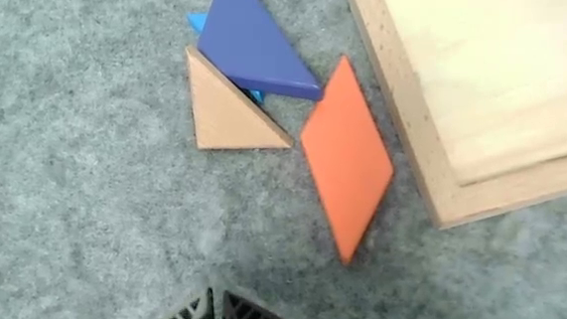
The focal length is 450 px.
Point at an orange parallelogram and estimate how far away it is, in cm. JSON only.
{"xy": [346, 171], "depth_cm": 14.1}
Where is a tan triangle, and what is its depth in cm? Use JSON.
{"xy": [226, 115], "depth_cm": 14.7}
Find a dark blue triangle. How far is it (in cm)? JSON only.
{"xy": [252, 43], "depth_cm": 15.6}
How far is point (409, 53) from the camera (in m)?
0.146
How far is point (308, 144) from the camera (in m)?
0.148
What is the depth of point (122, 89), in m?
0.166
